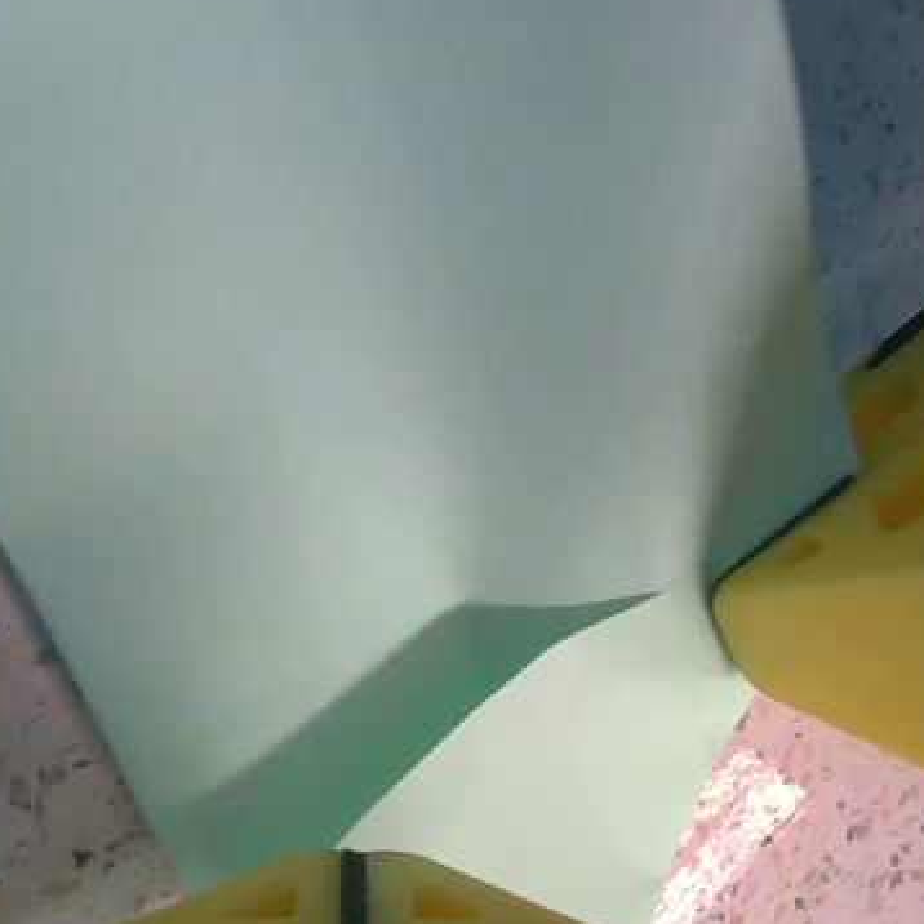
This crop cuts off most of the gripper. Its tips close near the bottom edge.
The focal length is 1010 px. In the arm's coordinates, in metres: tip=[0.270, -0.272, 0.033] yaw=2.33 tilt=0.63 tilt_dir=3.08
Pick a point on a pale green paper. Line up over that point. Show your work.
Pale green paper: at (344, 272)
Going straight down, the gripper lands at: (257, 825)
Gap right in the image ≈ 0.011 m
Gap up in the image ≈ 0.063 m
Image right, in the arm's axes = (cos(yaw), sin(yaw)) = (cos(2.33), sin(2.33)) = (-0.688, 0.725)
Image up, in the arm's axes = (-sin(yaw), cos(yaw)) = (-0.725, -0.688)
Move = gap right × image right + gap up × image up = 0.011 × (-0.688, 0.725) + 0.063 × (-0.725, -0.688) = (-0.053, -0.035) m
Goal = tip + move = (0.270, -0.272) + (-0.053, -0.035) = (0.217, -0.307) m
Distance to move = √((-0.053)² + (-0.035)²) = 0.064 m
Lined up before moving (within 0.02 m)? 0.064 ≥ 0.02, so no
